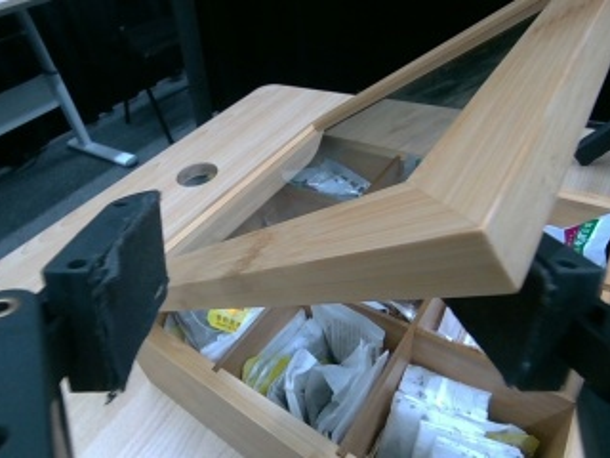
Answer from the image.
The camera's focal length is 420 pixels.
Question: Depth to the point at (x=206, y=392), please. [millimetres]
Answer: Roughly 199 millimetres.

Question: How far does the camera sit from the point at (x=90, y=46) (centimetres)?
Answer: Roughly 199.6 centimetres.

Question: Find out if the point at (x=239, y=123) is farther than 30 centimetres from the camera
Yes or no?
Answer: Yes.

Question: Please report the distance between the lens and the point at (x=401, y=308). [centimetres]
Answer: Roughly 23.1 centimetres.

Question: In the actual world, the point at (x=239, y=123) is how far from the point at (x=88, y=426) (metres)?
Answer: Roughly 0.420 metres.

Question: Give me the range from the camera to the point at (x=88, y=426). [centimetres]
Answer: Roughly 25.6 centimetres.

